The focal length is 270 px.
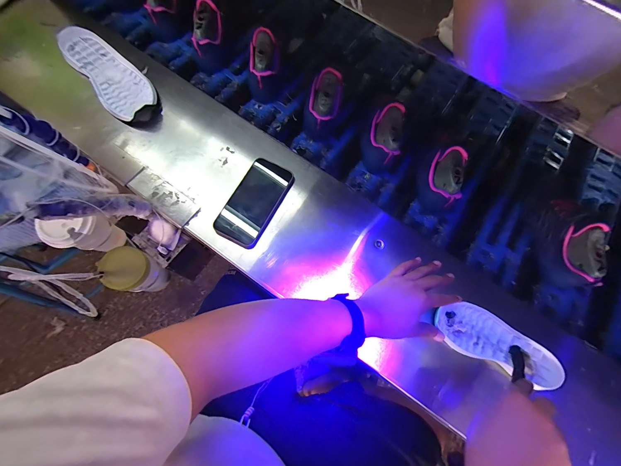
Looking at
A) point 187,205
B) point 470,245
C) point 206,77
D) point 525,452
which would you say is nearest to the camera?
point 525,452

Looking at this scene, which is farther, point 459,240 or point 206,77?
point 206,77

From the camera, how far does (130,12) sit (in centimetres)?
68.7

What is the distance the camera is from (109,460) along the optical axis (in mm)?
162

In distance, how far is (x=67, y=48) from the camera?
0.588m

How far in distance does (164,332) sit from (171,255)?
12.57 inches

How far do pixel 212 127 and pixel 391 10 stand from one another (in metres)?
0.831

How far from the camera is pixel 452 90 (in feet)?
2.238

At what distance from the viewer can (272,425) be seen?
0.502 m

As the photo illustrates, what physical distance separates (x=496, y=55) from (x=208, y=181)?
0.585 m

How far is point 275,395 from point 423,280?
0.349 metres

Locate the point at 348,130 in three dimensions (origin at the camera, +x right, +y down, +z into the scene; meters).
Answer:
(0.088, -0.235, 0.625)

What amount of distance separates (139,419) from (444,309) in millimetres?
430

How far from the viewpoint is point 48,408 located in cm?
15.8

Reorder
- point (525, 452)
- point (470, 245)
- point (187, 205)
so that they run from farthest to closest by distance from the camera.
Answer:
point (470, 245), point (187, 205), point (525, 452)

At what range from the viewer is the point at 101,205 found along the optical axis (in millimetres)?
394

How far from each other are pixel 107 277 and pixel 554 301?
82.7 cm

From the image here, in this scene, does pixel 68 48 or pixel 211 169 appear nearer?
pixel 211 169

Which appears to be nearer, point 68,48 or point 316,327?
point 316,327

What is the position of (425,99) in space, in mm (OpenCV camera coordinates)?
(280, -327, 667)

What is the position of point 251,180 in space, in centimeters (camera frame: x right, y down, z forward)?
(-11.0, -9.8, 50.5)

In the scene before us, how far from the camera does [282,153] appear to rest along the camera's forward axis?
53.2 centimetres

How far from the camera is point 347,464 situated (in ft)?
1.735
